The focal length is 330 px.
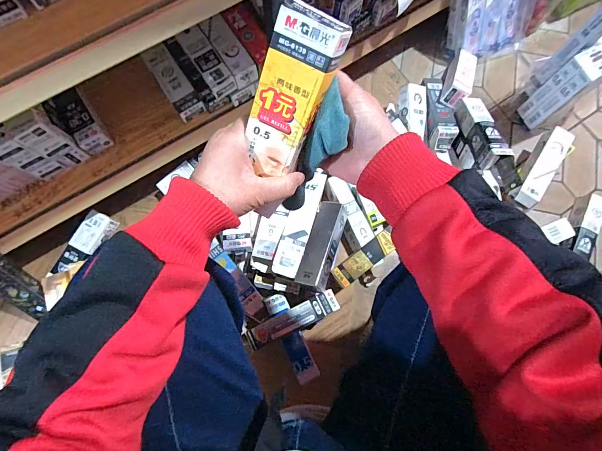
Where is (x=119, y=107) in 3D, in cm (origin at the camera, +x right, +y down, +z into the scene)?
(-36.0, -23.5, 65.7)

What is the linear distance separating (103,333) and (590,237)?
35.26 inches

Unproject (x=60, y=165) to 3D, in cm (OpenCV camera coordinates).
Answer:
(-44.5, -11.1, 61.1)

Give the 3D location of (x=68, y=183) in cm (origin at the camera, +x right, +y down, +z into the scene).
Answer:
(-44.6, -8.0, 63.5)

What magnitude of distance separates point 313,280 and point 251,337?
16.1cm

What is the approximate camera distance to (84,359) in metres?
0.236

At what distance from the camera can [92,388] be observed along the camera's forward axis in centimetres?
23.5

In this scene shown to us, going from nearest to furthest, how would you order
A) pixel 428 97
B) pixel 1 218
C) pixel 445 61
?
pixel 1 218, pixel 428 97, pixel 445 61

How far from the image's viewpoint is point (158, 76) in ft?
2.115

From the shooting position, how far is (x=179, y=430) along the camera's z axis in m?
0.331

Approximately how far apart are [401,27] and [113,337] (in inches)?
30.98

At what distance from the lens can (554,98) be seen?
0.698 meters

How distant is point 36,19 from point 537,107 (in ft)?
3.008

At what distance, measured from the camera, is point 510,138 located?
2.606ft

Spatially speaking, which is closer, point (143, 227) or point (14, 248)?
point (143, 227)

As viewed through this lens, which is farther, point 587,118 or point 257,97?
point 587,118

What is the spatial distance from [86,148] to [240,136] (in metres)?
0.464

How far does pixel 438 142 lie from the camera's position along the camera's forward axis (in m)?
0.703

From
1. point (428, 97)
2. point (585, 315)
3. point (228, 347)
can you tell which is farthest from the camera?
point (428, 97)

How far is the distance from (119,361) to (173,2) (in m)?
0.412

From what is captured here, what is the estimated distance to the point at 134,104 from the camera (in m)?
0.656

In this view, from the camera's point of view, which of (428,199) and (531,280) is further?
(428,199)

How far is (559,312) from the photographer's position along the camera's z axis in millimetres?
211
